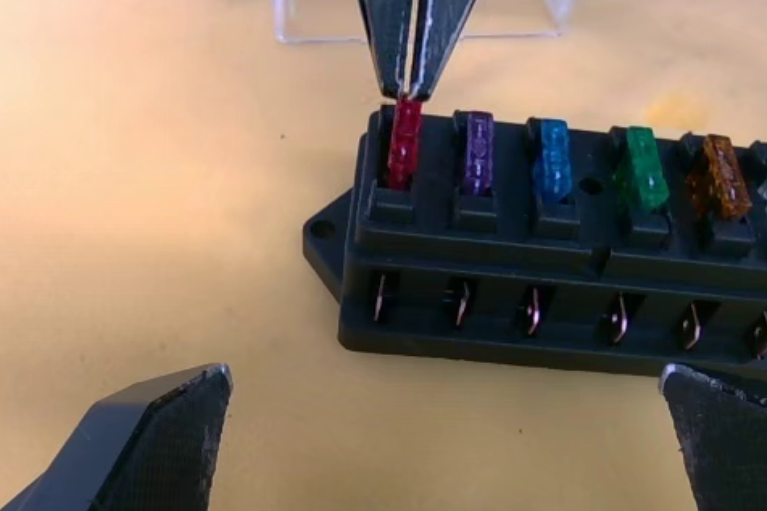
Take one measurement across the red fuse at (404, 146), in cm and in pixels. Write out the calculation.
Actual size ≈ 1.8 cm
Edge pixels: (398, 189), (411, 100)
Apparent size = √((411 - 398)² + (189 - 100)²) = 90 px
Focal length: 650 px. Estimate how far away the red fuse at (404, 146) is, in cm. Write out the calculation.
Depth = focal length · actual size / apparent size = 650 · 1.8 / 90 = 13.0 cm
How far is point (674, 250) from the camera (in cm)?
13.1
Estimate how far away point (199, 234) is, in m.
0.160
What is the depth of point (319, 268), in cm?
15.4
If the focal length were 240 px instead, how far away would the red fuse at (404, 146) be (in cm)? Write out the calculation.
Depth = focal length · actual size / apparent size = 240 · 1.8 / 90 = 4.8 cm
